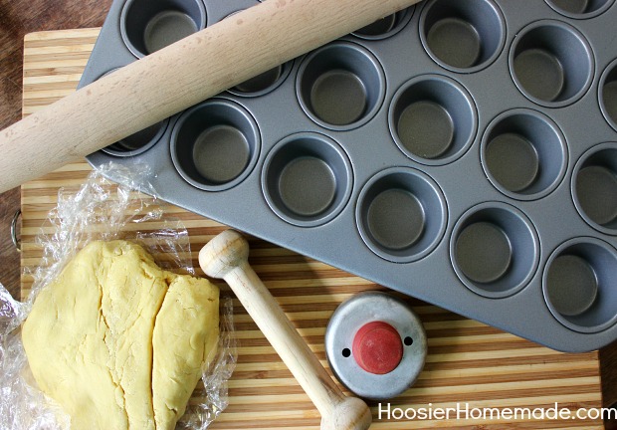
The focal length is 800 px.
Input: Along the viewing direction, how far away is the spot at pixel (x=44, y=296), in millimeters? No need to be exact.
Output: 432 millimetres
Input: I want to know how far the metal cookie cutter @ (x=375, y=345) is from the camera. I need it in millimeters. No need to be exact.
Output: 410 millimetres
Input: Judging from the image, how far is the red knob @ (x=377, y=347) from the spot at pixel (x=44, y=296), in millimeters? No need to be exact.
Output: 181 millimetres
